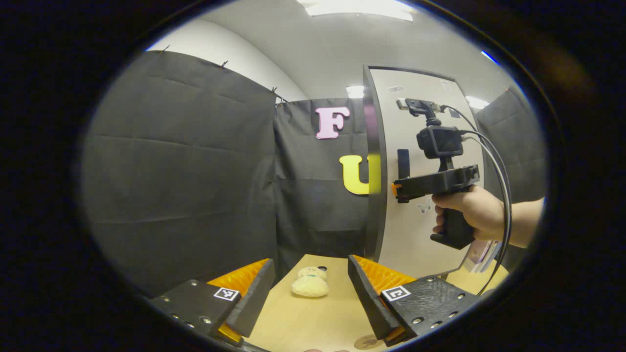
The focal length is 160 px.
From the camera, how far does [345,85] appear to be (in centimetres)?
257.7

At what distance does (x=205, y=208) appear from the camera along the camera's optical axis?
2.181 feet

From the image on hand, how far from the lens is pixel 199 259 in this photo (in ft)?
1.83

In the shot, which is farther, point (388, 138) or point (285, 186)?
point (285, 186)

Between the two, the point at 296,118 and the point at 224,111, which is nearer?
the point at 224,111

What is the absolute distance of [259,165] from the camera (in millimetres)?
1065

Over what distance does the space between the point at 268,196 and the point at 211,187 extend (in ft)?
1.48

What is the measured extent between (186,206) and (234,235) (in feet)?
1.19

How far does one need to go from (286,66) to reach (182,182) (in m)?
2.63

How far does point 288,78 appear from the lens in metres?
2.18

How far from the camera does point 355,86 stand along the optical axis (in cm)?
253.1

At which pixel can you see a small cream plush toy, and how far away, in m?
(310, 283), 0.520 m

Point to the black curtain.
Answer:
(181, 165)

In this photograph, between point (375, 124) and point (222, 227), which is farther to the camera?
point (222, 227)

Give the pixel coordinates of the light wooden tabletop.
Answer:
(313,318)

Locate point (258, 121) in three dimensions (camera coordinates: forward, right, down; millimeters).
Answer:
(1074, -407, -491)

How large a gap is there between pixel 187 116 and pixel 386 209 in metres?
0.99

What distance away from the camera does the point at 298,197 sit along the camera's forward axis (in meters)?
1.14

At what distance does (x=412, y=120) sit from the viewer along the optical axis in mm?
360

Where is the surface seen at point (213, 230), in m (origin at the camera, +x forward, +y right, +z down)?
(0.689, -0.533, 0.318)
